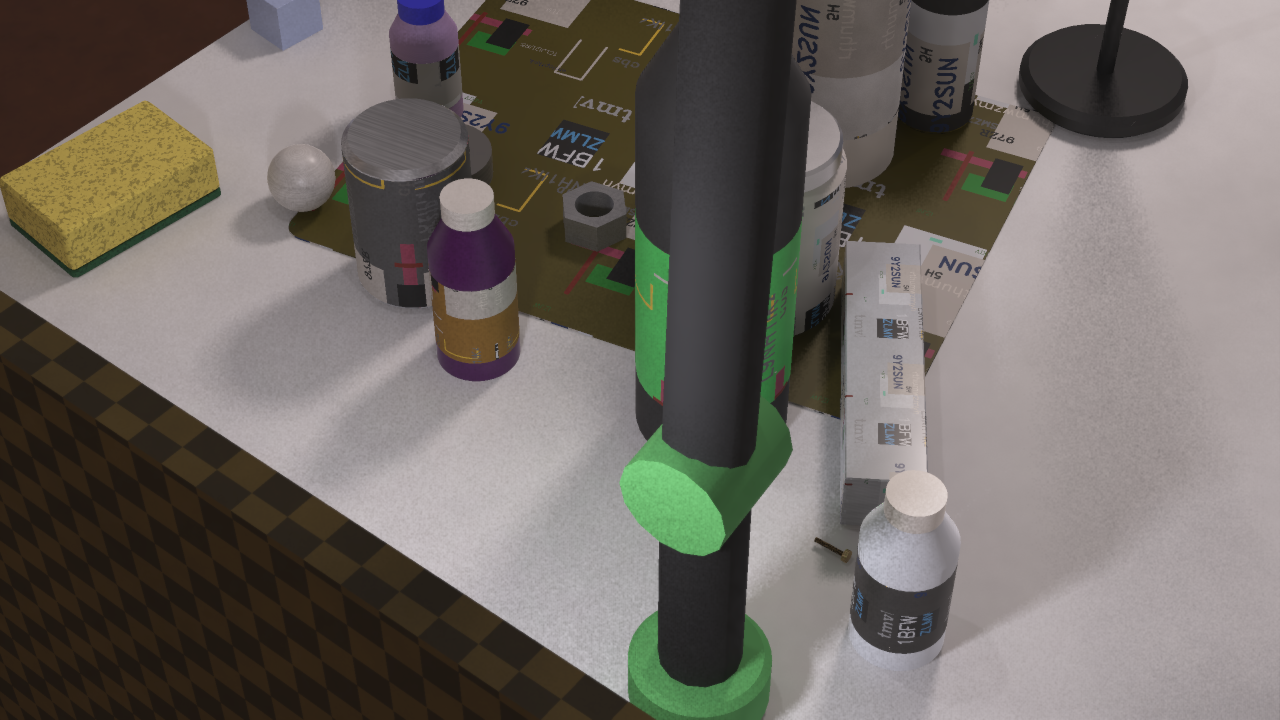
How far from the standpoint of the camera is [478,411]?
3.910 ft

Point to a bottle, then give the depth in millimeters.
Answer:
(426, 54), 1325 millimeters

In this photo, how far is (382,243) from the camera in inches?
47.64

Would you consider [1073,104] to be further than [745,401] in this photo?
Yes

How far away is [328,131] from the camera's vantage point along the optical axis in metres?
1.371

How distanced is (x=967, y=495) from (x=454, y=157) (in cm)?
35.0

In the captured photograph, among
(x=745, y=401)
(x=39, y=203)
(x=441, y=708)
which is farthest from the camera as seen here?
(x=39, y=203)

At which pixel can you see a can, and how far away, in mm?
(400, 192), 1178 mm

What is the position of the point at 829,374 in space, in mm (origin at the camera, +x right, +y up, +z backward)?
(112, -9, -1211)

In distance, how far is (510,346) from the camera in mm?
1203

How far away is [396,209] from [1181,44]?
594mm

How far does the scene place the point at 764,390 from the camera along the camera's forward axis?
3.698 ft

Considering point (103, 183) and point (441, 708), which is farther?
point (103, 183)

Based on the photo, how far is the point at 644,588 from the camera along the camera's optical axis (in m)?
1.101

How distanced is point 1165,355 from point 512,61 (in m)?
0.493

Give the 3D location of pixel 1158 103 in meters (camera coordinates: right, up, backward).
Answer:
(0.344, 0.170, -1.362)

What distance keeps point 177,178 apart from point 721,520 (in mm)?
542

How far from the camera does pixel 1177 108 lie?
1.367 meters

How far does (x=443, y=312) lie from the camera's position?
117.7 cm
